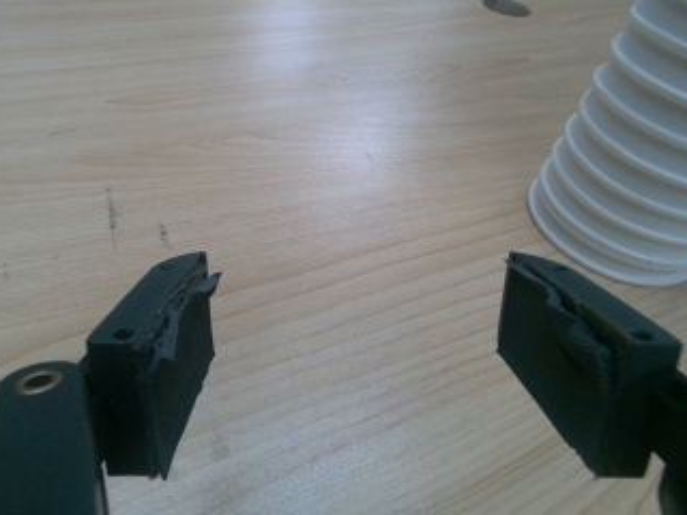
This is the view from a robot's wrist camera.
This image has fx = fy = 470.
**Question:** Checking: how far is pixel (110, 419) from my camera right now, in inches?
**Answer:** 3 in

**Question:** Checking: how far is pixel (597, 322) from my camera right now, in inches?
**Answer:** 3 in

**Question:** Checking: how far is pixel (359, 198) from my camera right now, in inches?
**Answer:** 10 in

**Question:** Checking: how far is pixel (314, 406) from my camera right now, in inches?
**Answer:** 6 in

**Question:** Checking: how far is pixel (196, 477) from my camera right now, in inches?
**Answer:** 6 in

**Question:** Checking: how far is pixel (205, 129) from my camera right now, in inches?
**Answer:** 10 in

